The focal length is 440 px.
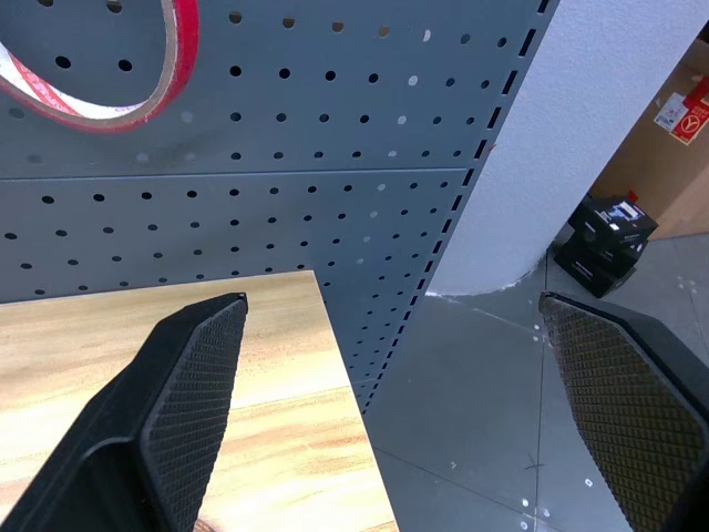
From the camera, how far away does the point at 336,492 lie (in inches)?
9.46

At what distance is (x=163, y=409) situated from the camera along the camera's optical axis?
62 mm

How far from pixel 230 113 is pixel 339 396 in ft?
0.599

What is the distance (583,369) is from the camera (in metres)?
0.087

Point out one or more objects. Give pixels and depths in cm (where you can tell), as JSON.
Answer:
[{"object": "pegboard", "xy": [334, 100], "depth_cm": 24.5}, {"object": "cardboard box", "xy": [678, 111]}]

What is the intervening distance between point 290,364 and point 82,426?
0.237m

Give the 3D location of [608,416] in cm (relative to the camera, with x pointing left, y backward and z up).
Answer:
(-4.7, -7.8, -2.7)

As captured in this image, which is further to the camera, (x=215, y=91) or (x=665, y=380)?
(x=215, y=91)

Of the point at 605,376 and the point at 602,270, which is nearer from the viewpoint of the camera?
the point at 605,376

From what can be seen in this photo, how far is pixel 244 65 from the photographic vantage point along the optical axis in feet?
0.701

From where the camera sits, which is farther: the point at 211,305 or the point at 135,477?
the point at 211,305

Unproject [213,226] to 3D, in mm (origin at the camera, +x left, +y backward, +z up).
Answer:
(90, -288, 26)

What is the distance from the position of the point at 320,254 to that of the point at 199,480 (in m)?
0.276

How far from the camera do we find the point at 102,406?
62 mm

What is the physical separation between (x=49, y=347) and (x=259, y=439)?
14.3 cm

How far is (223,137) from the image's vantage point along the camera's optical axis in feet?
0.789

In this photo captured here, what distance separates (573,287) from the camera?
1282 mm

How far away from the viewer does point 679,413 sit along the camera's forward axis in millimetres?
62
